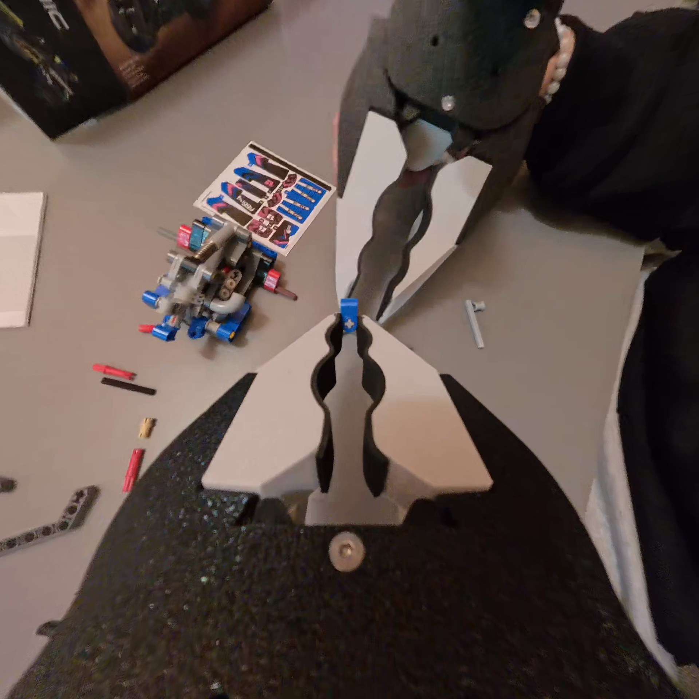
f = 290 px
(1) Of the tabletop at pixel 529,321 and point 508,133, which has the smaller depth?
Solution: Point 508,133
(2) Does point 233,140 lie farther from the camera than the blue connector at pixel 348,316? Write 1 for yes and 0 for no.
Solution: 1
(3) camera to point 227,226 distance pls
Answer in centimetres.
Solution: 18.1 centimetres
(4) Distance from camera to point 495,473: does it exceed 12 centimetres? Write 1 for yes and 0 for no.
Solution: 0
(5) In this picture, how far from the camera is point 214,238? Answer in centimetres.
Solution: 17.2 centimetres
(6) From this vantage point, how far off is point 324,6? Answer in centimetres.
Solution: 30.9 centimetres
